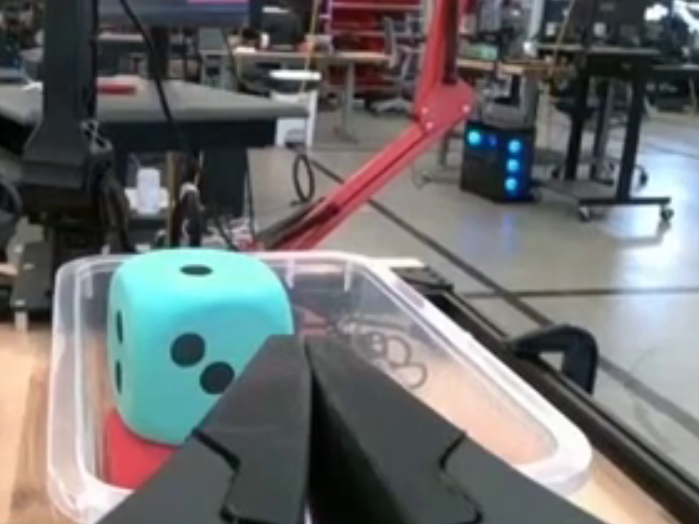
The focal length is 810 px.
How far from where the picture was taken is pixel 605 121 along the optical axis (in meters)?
4.979

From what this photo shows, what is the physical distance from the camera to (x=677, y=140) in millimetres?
6685

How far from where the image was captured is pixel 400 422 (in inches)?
3.16

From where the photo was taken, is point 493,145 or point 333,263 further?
point 493,145

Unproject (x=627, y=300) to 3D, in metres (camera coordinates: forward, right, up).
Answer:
(3.536, 1.114, -0.153)

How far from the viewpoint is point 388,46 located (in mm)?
5888

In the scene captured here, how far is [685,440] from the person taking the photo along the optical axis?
8.053 ft

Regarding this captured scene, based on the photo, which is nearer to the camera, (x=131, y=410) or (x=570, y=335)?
(x=131, y=410)

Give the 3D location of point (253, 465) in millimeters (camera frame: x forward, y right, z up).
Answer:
(69, -8, -17)

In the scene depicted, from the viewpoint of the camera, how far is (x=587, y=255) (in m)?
4.115

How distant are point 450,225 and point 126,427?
4.087m

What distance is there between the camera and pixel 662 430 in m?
2.504

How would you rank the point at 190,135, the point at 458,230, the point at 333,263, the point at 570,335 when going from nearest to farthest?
1. the point at 333,263
2. the point at 570,335
3. the point at 190,135
4. the point at 458,230

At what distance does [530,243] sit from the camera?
4234mm

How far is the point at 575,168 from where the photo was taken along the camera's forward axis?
200.74 inches

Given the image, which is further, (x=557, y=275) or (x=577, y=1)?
(x=577, y=1)

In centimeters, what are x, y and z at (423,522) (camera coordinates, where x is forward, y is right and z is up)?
(6.3, 0.5, -1.9)

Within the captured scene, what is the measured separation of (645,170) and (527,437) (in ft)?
19.005

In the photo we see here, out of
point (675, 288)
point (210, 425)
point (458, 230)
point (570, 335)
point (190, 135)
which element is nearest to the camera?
point (210, 425)

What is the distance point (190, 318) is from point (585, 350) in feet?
1.502

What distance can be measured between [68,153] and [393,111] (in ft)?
18.625

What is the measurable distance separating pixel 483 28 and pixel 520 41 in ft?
1.119

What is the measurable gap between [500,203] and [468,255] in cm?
113.1
